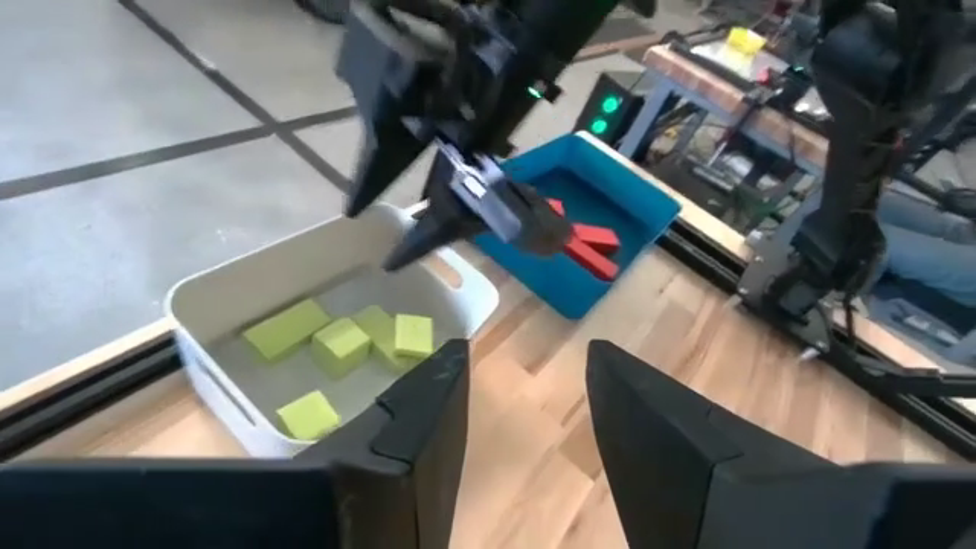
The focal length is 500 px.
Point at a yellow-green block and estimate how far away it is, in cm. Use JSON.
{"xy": [276, 336], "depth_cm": 36.5}
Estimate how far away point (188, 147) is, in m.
1.810
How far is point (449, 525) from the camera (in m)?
0.084
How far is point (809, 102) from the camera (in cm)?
152.4
